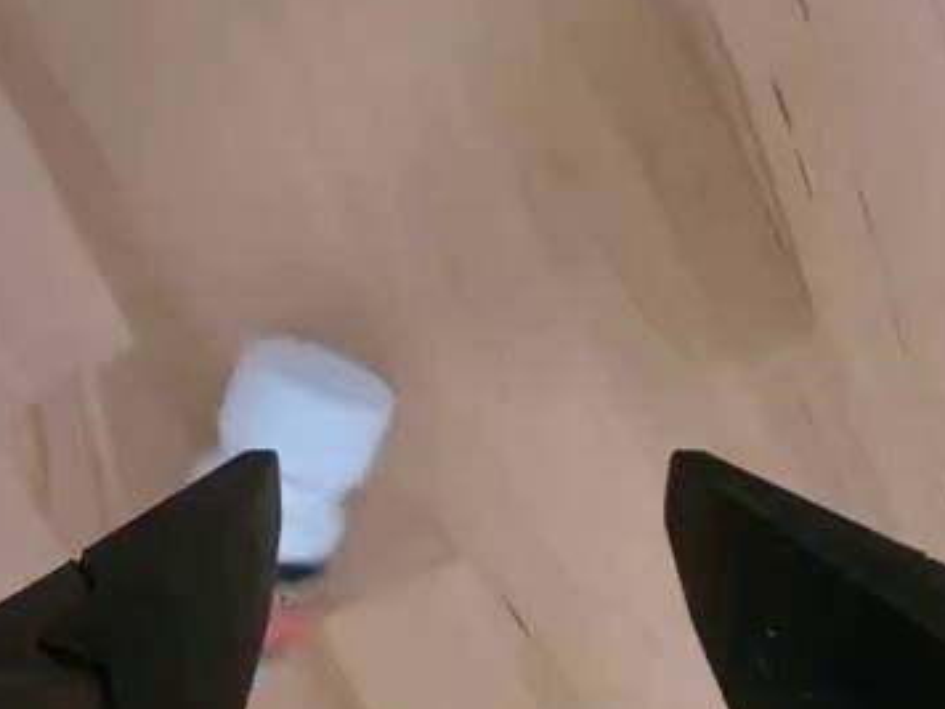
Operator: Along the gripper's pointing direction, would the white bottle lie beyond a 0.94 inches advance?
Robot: Yes
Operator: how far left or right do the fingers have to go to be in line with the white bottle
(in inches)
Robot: Just about 1 inch to the left.
